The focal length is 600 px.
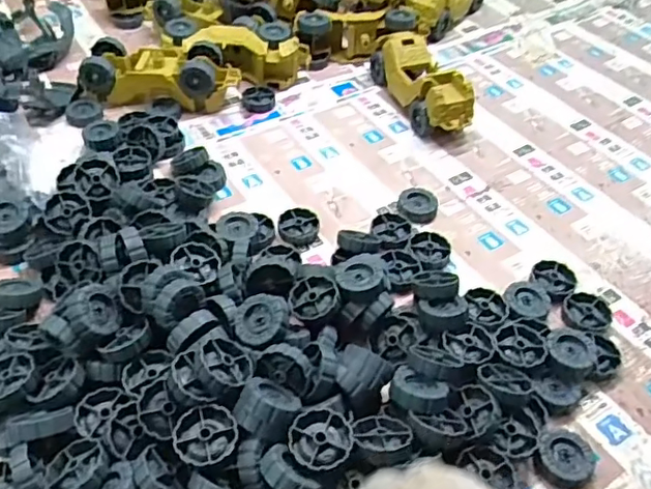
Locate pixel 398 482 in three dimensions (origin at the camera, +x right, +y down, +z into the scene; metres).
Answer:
(0.033, 0.105, 0.269)

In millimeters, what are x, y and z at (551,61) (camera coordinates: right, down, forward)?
(295, -238, 793)

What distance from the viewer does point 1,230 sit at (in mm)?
507

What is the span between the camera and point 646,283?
0.53m

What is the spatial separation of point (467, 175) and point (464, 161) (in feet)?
0.08

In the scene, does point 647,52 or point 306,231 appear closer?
point 306,231

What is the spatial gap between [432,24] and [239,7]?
0.824ft

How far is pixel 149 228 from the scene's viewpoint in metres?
0.50

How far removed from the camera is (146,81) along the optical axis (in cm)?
67.0

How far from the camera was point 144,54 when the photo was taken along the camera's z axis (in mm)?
680

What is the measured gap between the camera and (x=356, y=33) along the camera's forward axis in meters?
0.76

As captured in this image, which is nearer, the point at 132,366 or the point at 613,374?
the point at 132,366

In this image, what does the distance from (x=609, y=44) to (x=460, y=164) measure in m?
0.34

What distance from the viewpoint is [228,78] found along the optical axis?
68.8 centimetres

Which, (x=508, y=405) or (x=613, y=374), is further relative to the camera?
(x=613, y=374)

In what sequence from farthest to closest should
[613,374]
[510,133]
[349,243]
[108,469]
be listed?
[510,133], [349,243], [613,374], [108,469]

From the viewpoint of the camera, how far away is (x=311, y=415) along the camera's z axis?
38.6 cm

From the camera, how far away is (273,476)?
35.5 cm

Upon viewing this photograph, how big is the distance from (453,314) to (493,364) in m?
0.05

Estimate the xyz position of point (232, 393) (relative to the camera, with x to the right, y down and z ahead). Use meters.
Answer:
(-0.060, 0.096, 0.391)

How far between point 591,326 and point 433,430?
18.8 centimetres

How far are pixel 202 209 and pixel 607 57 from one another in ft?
1.90

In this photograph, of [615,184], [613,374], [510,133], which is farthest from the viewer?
[510,133]
